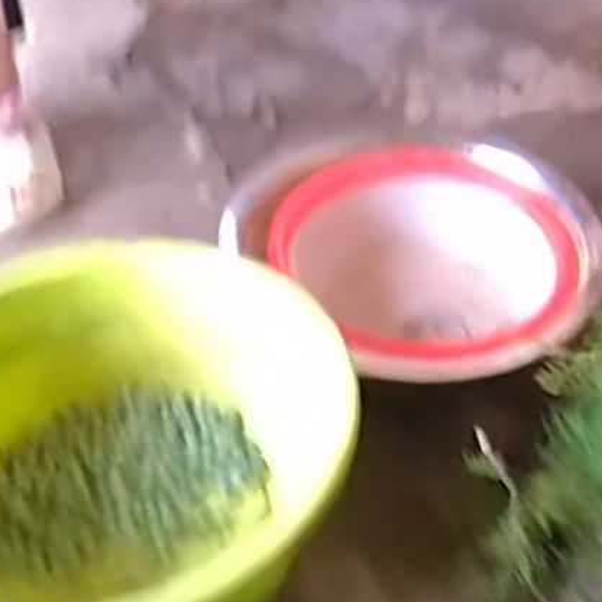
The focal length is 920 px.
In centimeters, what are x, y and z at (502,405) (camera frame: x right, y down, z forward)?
(22.7, 11.6, 101.9)

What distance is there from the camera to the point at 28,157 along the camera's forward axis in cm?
134.9

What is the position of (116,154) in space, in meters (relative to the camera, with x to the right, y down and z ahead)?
(-0.282, -0.232, 1.483)

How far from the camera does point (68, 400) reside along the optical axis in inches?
41.34

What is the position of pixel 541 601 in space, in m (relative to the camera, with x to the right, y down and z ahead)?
(0.222, 0.274, 0.842)

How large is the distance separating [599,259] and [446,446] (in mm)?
281

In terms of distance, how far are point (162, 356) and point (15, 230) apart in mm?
361

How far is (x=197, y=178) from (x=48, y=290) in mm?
436

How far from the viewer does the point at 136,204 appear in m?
1.387

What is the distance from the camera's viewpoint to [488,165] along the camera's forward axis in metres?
1.206

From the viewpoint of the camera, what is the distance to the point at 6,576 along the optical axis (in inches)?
36.79

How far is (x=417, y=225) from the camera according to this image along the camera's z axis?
3.889 ft

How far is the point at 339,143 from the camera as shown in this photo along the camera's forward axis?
4.625ft

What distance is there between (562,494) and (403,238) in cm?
40.2

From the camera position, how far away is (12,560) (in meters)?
0.944

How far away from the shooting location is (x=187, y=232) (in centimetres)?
132.6

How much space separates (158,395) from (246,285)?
18.3 cm
